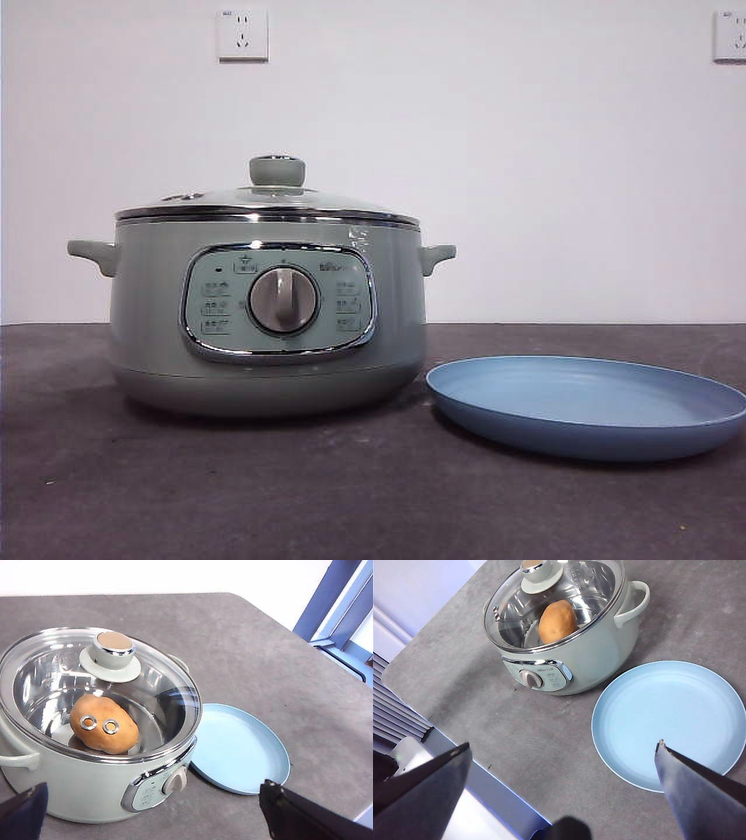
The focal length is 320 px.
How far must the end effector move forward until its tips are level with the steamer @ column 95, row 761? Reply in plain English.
Looks like 15.1 centimetres.
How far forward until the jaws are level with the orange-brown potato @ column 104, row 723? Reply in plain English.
23.6 centimetres in the pointing direction.
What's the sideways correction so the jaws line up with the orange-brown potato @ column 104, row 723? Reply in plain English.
For the orange-brown potato @ column 104, row 723: 6.1 centimetres to the left.
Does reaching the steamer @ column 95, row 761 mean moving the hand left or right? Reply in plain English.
Left for the steamer @ column 95, row 761.
